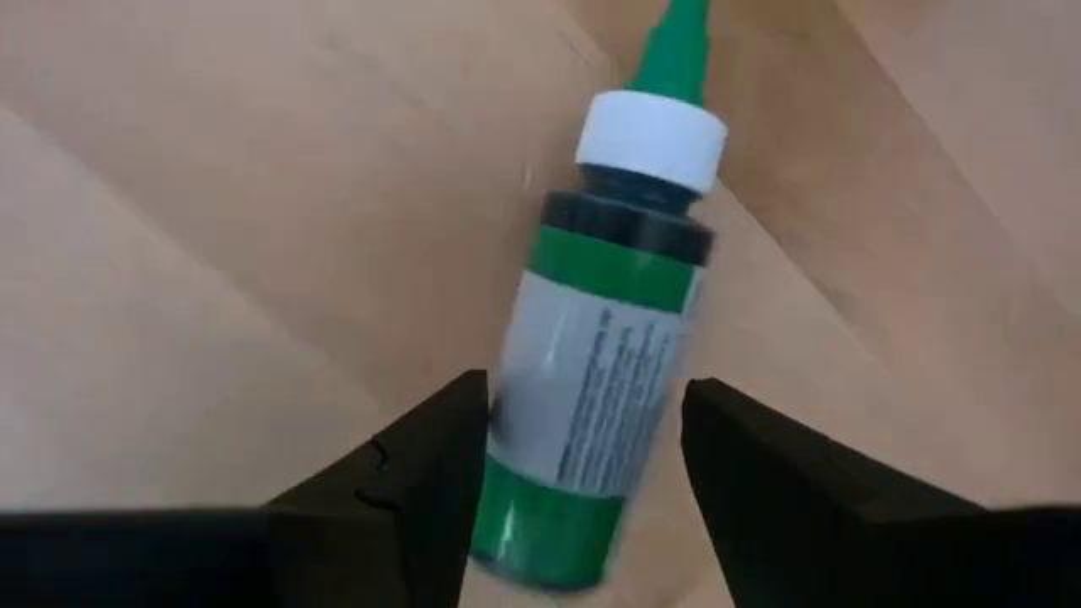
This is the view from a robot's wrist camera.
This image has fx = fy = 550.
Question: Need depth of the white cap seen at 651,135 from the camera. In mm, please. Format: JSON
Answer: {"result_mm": 94}

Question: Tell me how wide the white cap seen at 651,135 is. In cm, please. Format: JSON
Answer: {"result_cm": 1.4}

